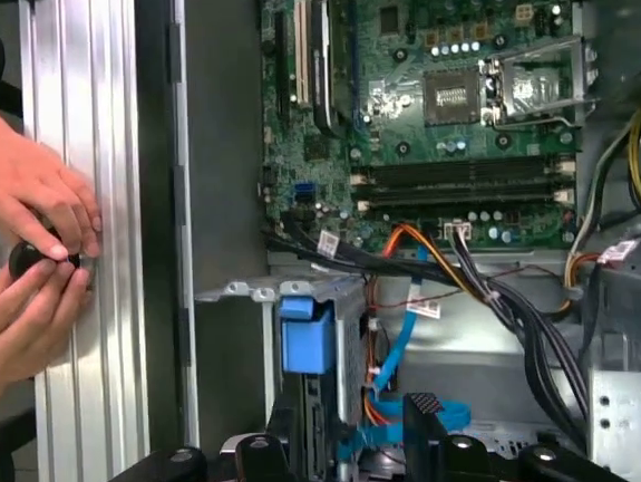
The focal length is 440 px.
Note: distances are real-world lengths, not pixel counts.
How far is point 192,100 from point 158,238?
0.079 m

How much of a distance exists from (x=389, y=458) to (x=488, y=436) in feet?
0.320

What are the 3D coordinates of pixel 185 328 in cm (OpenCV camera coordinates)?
(-7.2, 4.7, 23.7)

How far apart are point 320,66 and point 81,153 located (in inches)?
11.84

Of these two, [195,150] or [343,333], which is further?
[195,150]

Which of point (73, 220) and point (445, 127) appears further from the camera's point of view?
point (73, 220)

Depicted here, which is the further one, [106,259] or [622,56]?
[106,259]

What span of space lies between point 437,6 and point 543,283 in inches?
9.01

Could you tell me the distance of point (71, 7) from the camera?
0.463m

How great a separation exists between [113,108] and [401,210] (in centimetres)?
31.5

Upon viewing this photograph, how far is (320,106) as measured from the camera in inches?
11.75

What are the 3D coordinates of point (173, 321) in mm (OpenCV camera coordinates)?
(-77, 43, 233)

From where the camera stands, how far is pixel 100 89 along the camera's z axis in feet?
1.487

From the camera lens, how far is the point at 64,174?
0.438 metres

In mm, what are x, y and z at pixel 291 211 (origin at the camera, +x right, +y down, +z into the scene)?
(-22, -22, 332)

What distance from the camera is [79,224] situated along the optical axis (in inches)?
16.95

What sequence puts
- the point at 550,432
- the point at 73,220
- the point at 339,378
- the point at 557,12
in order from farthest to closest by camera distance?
the point at 73,220, the point at 550,432, the point at 557,12, the point at 339,378

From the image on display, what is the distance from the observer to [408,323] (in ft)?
0.993

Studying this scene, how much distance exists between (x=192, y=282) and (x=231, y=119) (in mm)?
136

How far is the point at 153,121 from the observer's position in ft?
0.768

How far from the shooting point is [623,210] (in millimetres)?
315

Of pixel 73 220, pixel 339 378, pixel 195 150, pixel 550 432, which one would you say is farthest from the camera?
pixel 73 220

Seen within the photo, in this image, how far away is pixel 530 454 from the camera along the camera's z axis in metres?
0.107
